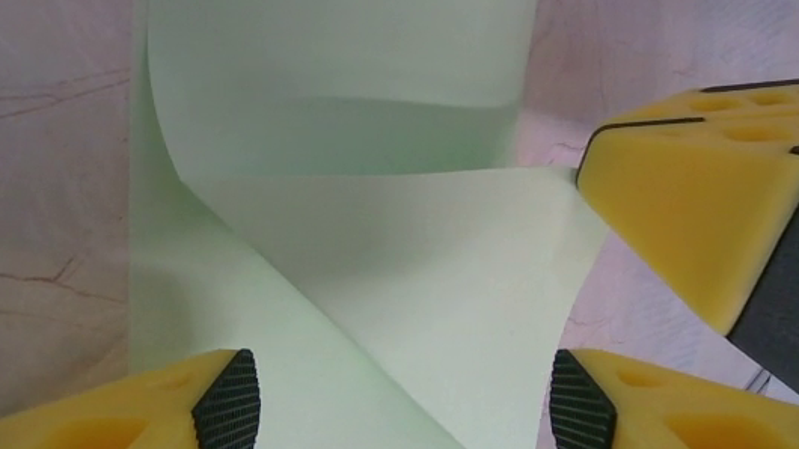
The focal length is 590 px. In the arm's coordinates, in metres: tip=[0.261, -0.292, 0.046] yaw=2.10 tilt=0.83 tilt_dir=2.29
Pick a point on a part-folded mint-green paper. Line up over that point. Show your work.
Part-folded mint-green paper: pixel (335, 220)
Where the gripper would land: (290, 311)
Gap right in the image ≈ 0.008 m
Gap up in the image ≈ 0.017 m
Image right, in the arm's axes = (cos(yaw), sin(yaw)) = (cos(2.10), sin(2.10)) = (-0.505, 0.863)
Image up, in the arm's axes = (-sin(yaw), cos(yaw)) = (-0.863, -0.505)
Move = gap right × image right + gap up × image up = 0.008 × (-0.505, 0.863) + 0.017 × (-0.863, -0.505) = (-0.019, -0.002) m
Goal = tip + move = (0.261, -0.292) + (-0.019, -0.002) = (0.242, -0.294) m
Length of the move = √((-0.019)² + (-0.002)²) = 0.019 m
Already lined up (within 0.02 m)? 0.019 < 0.02, so yes
